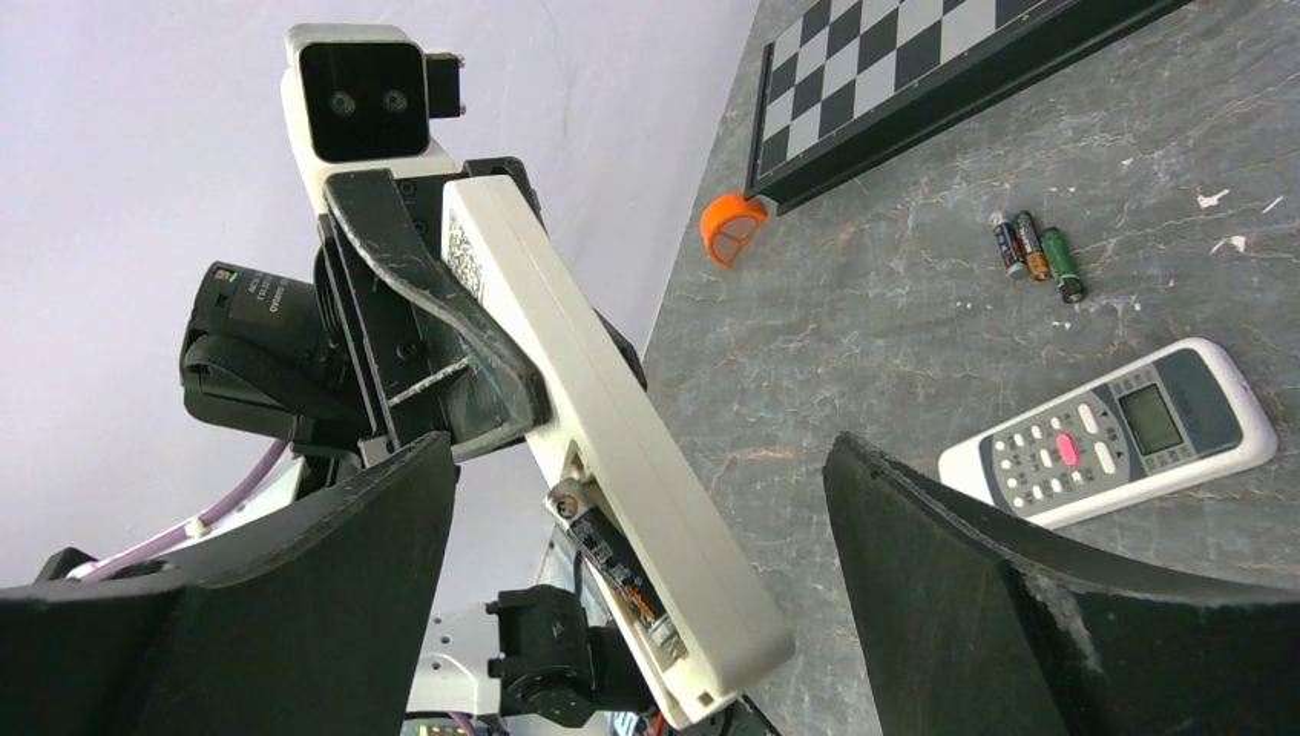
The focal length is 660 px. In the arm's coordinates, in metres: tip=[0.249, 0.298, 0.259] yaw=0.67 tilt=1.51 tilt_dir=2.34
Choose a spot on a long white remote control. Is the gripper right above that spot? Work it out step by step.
Long white remote control: at (1162, 428)
Where the gripper would land: (639, 444)
Gap right in the image ≈ 0.021 m
Gap up in the image ≈ 0.056 m
Image right, in the arm's axes = (cos(yaw), sin(yaw)) = (cos(0.67), sin(0.67)) = (0.784, 0.621)
Image up, in the arm's axes = (-sin(yaw), cos(yaw)) = (-0.621, 0.784)
Move = gap right × image right + gap up × image up = 0.021 × (0.784, 0.621) + 0.056 × (-0.621, 0.784) = (-0.018, 0.057) m
Target = tip + move = (0.249, 0.298) + (-0.018, 0.057) = (0.231, 0.355) m
Length of the move = √((-0.018)² + 0.057²) = 0.060 m
Lined up (within 0.02 m)? 0.060 ≥ 0.02, so no
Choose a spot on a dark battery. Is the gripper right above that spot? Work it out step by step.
Dark battery: at (1053, 238)
Where the gripper would land: (639, 444)
Gap right in the image ≈ 0.011 m
Gap up in the image ≈ 0.171 m
Image right, in the arm's axes = (cos(yaw), sin(yaw)) = (cos(0.67), sin(0.67)) = (0.784, 0.621)
Image up, in the arm's axes = (-sin(yaw), cos(yaw)) = (-0.621, 0.784)
Move = gap right × image right + gap up × image up = 0.011 × (0.784, 0.621) + 0.171 × (-0.621, 0.784) = (-0.098, 0.141) m
Target = tip + move = (0.249, 0.298) + (-0.098, 0.141) = (0.151, 0.439) m
Length of the move = √((-0.098)² + 0.141²) = 0.172 m
Lined up (within 0.02 m)? 0.172 ≥ 0.02, so no
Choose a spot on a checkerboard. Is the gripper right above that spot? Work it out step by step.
Checkerboard: at (863, 46)
Where the gripper would land: (639, 444)
Gap right in the image ≈ -0.038 m (as if seen from straight overhead; perspective puts the point's pixel right of the landing spot)
Gap up in the image ≈ 0.379 m
Image right, in the arm's axes = (cos(yaw), sin(yaw)) = (cos(0.67), sin(0.67)) = (0.784, 0.621)
Image up, in the arm's axes = (-sin(yaw), cos(yaw)) = (-0.621, 0.784)
Move = gap right × image right + gap up × image up = -0.038 × (0.784, 0.621) + 0.379 × (-0.621, 0.784) = (-0.265, 0.274) m
Target = tip + move = (0.249, 0.298) + (-0.265, 0.274) = (-0.016, 0.572) m
Length of the move = √((-0.265)² + 0.274²) = 0.381 m
Lined up (within 0.02 m)? 0.381 ≥ 0.02, so no
